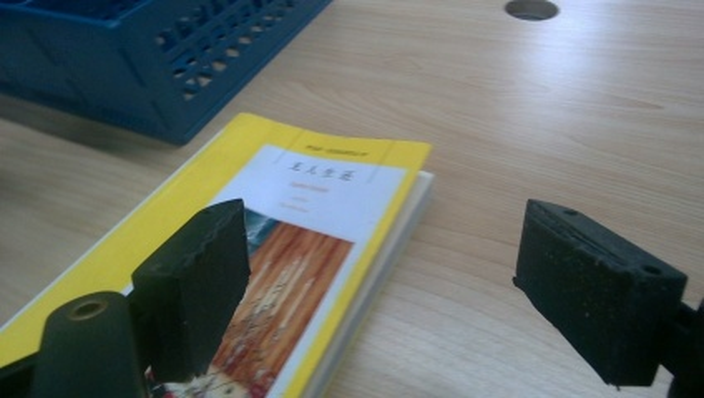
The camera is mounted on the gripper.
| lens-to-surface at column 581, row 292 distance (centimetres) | 7.0 |
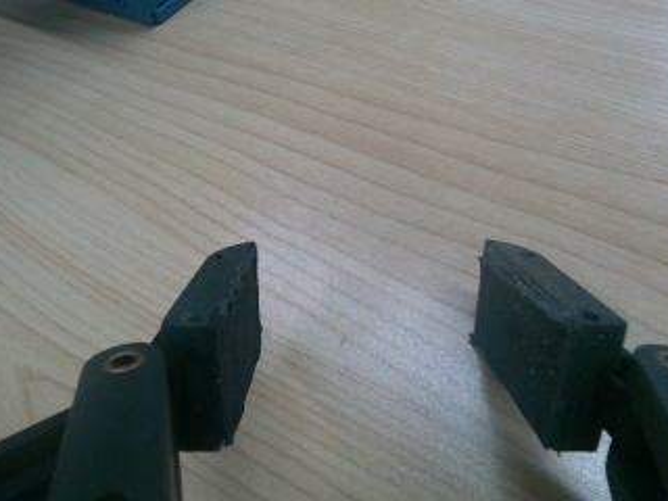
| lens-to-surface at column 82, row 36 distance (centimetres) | 22.6 |
